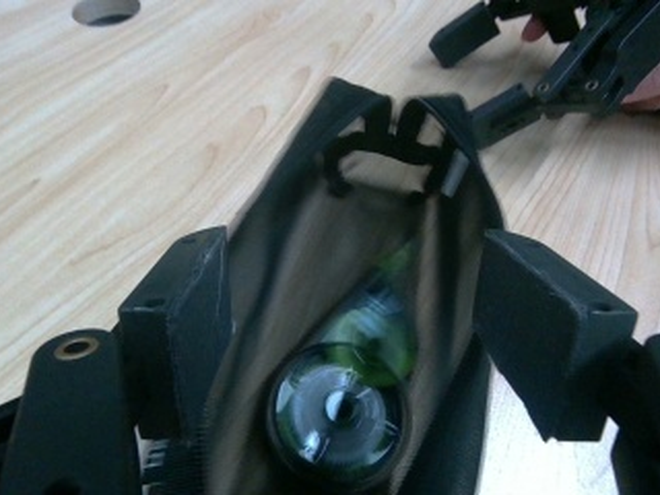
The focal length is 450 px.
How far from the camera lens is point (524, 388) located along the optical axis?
8.4 centimetres

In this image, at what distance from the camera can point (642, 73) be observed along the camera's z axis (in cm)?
21.1

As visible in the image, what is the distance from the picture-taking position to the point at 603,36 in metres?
0.214

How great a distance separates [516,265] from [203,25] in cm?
31.3

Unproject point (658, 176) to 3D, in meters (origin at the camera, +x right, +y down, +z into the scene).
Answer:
(0.184, -0.040, 0.256)

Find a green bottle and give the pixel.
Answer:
(345, 397)

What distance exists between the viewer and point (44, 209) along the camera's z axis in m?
0.220

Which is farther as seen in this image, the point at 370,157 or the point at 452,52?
the point at 452,52

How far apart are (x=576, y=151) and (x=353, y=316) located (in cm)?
17.1

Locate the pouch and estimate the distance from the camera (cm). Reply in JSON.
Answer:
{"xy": [361, 248], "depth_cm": 21.7}

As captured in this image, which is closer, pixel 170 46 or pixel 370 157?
pixel 370 157

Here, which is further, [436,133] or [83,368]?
[436,133]

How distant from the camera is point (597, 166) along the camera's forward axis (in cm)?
25.7

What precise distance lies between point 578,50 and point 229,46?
0.213 meters

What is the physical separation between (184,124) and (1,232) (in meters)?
0.110

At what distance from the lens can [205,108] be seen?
0.270 m

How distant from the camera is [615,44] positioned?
0.658 feet

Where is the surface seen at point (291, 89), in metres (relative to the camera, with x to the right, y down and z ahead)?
(-0.024, -0.100, 0.283)

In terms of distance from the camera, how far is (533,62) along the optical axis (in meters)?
0.310
